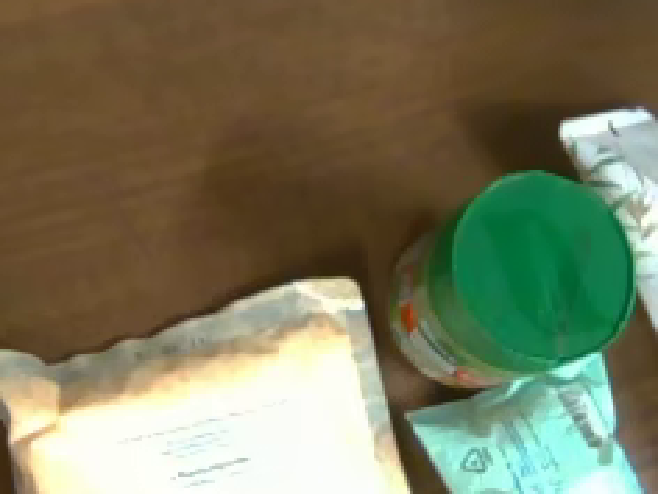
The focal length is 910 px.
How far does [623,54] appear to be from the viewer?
0.434 meters

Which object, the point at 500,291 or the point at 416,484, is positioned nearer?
the point at 500,291

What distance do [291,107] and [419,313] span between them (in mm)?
116

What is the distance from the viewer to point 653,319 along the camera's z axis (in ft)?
1.234

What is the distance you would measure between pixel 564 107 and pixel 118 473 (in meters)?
0.253

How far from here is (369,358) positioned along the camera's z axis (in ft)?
1.171

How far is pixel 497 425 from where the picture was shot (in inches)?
13.57

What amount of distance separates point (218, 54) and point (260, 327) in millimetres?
123

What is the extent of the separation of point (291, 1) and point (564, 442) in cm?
22.0

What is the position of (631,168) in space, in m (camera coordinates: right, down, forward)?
(0.122, -0.032, 0.372)

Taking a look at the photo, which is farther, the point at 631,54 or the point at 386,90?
the point at 631,54

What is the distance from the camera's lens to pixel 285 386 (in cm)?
34.0

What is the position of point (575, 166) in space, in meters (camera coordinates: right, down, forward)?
(0.100, -0.033, 0.374)

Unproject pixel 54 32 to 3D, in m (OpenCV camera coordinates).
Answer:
(-0.117, -0.092, 0.379)

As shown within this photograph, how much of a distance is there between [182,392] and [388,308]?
3.57 inches

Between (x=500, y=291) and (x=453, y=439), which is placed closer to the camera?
(x=500, y=291)

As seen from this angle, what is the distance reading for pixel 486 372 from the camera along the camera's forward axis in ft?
1.070

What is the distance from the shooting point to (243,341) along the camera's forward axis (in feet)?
1.138

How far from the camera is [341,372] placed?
350 mm

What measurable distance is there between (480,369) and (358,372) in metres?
0.051

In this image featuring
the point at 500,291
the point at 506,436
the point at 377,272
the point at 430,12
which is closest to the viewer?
the point at 500,291

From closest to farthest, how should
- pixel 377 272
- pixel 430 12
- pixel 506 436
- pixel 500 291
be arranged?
pixel 500 291
pixel 506 436
pixel 377 272
pixel 430 12

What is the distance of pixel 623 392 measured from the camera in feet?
1.279
